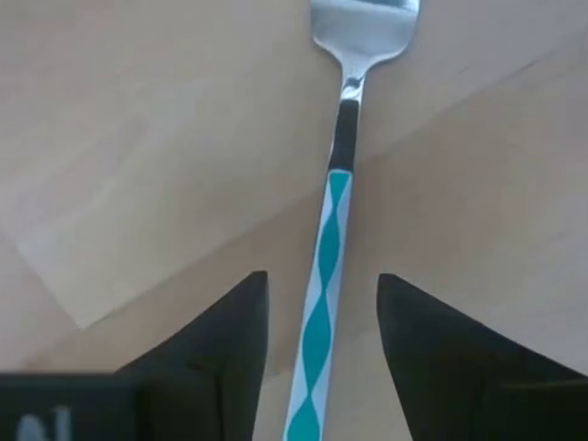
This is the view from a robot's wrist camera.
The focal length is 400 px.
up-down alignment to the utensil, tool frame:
up by 0.067 m
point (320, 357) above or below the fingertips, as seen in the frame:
below
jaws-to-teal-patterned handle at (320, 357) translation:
left by 0.001 m, down by 0.030 m, forward by 0.008 m
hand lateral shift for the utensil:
right by 0.008 m
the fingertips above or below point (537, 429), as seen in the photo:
above
